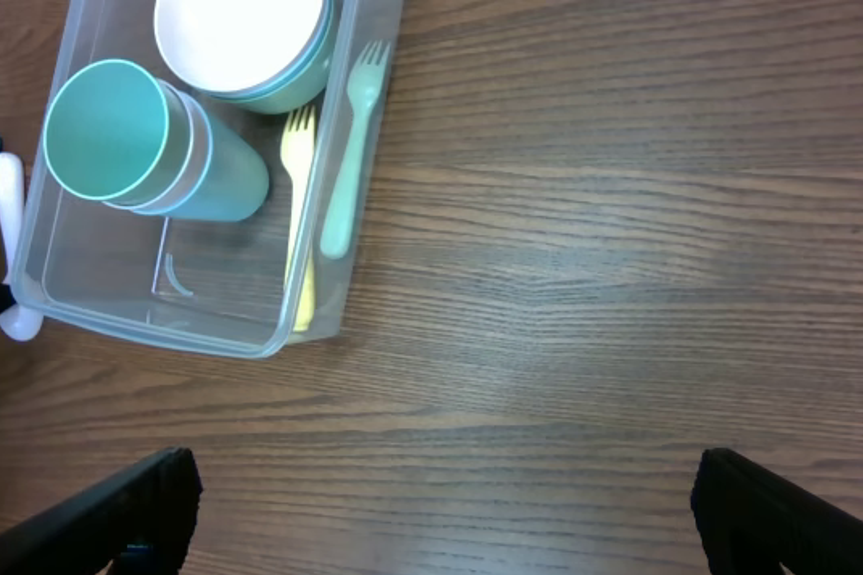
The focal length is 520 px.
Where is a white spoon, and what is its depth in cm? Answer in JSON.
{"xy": [18, 321], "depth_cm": 40.9}
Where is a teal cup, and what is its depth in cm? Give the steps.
Position in the image: (115, 131)
Endpoints: (48, 111), (186, 156)
Apparent span = √((186 - 48)² + (156 - 111)²) = 145 px
Actual span ≈ 8.1 cm
Depth = focal length · actual span / apparent span = 520 · 8.1 / 145 = 29.0 cm
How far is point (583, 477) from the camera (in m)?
0.32
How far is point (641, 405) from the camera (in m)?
0.32
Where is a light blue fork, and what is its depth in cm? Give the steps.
Position in the image: (366, 82)
Endpoints: (330, 258), (374, 42)
Apparent span = √((374 - 330)² + (258 - 42)²) = 220 px
Actual span ≈ 13.5 cm
Depth = focal length · actual span / apparent span = 520 · 13.5 / 220 = 31.9 cm
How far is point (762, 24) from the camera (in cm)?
32.2
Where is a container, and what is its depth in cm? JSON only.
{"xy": [182, 287], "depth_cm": 39.5}
